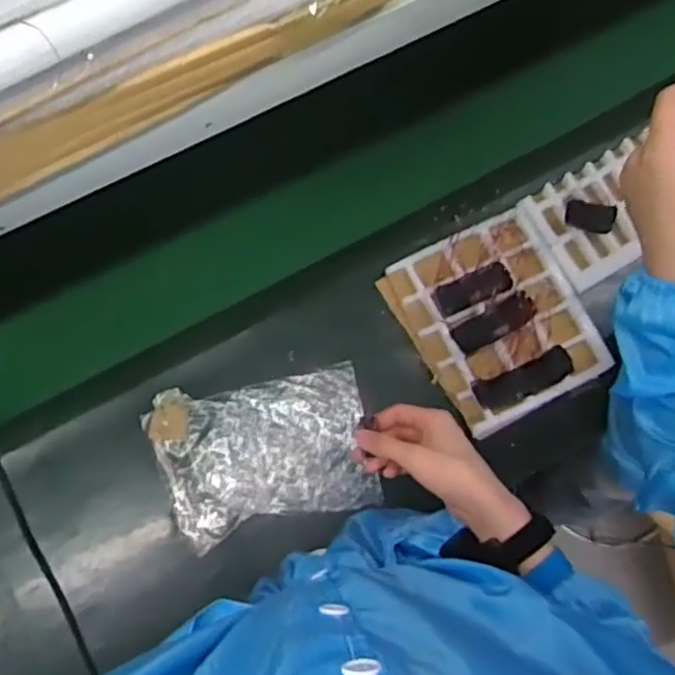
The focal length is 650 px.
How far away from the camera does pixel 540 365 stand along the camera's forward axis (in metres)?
0.843

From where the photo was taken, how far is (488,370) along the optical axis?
2.805 ft

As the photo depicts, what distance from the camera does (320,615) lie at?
42.0 centimetres

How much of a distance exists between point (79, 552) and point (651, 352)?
0.712 meters

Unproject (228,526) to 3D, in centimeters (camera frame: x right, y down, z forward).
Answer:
(-14.1, 24.5, 84.7)

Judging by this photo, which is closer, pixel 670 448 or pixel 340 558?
pixel 670 448

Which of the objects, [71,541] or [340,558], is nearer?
[340,558]

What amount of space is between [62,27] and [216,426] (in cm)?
58.9

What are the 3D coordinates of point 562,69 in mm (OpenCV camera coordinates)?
(314, -373, 912)

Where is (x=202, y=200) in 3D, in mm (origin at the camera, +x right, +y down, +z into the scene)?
(-185, -188, 896)

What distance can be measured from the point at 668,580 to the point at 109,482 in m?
1.233

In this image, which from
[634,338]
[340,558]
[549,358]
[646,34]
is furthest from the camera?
[646,34]

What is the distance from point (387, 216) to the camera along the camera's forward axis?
908mm

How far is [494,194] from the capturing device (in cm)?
91.8

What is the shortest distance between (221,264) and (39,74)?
538 millimetres

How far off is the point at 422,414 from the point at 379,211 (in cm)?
39.9

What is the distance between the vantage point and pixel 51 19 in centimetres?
34.8

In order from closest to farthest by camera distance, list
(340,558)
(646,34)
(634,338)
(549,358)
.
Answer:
1. (634,338)
2. (340,558)
3. (549,358)
4. (646,34)

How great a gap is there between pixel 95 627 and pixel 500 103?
87.4 cm

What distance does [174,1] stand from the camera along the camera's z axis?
372 millimetres

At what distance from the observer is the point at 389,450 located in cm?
56.6

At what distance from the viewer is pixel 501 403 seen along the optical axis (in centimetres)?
84.9

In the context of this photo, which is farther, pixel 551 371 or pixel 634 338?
pixel 551 371
